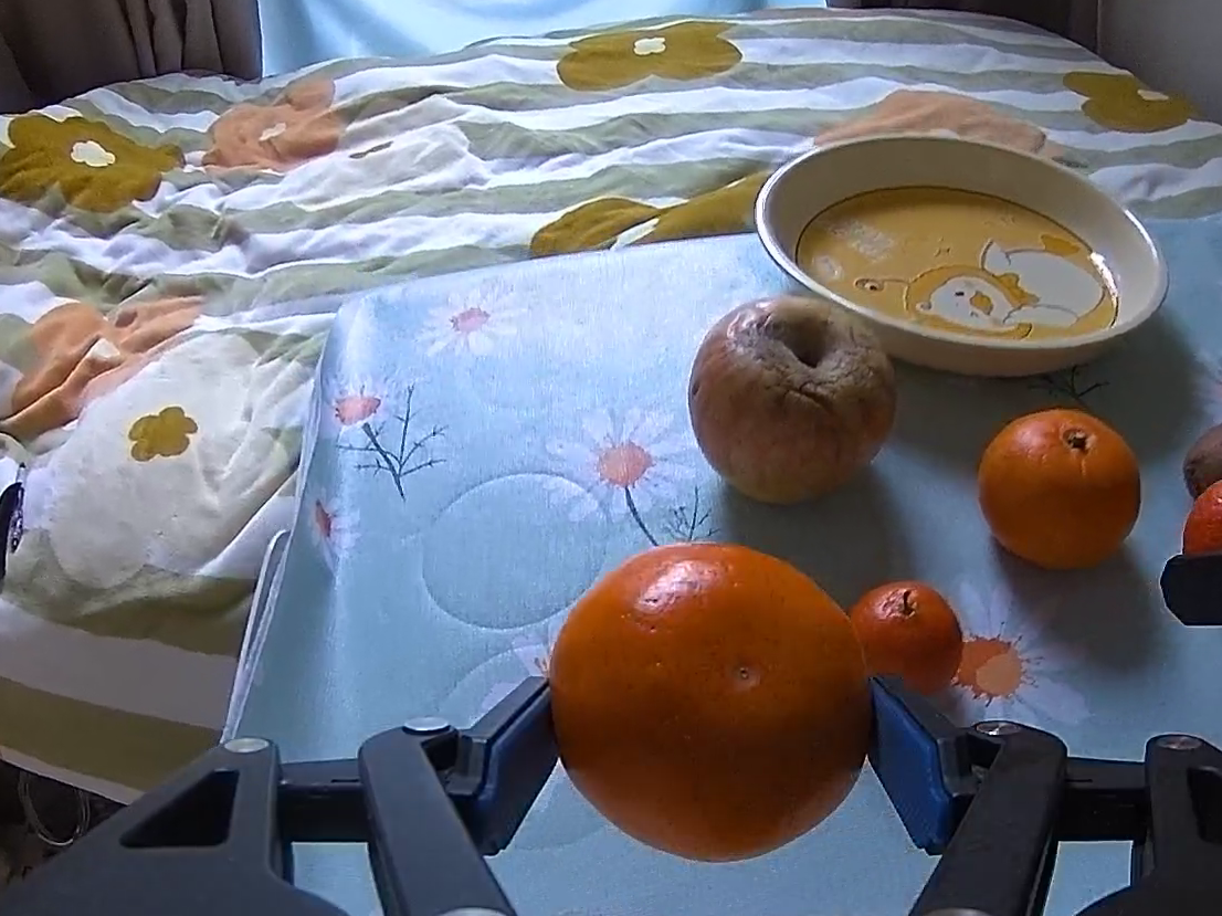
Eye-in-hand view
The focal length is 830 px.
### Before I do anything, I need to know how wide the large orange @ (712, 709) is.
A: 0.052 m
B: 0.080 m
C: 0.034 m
A

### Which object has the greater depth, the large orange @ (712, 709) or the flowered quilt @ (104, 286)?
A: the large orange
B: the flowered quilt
B

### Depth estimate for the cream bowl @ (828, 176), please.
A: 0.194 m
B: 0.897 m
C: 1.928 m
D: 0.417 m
D

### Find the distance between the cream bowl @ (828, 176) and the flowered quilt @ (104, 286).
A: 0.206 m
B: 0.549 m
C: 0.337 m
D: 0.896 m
D

